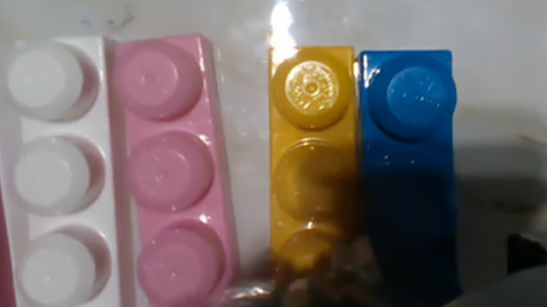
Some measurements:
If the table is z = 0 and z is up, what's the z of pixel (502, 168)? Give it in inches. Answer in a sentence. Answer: It's 0.0 in up.
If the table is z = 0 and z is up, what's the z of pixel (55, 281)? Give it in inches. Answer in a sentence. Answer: Its height is 1.4 in.
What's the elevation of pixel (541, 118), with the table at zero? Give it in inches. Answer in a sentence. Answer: Its height is 0.0 in.
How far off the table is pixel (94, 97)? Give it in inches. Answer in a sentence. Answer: Its height is 0.8 in.
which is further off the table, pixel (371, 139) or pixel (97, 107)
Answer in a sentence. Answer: Pixel (371, 139) is higher.
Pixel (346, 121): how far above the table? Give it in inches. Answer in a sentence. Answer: Its height is 1.0 in.
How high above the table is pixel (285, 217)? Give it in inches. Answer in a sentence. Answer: Its height is 0.9 in.
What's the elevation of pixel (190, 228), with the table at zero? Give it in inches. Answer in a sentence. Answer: Its height is 1.1 in.
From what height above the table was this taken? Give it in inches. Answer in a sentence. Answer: The camera is at 9.8 in.
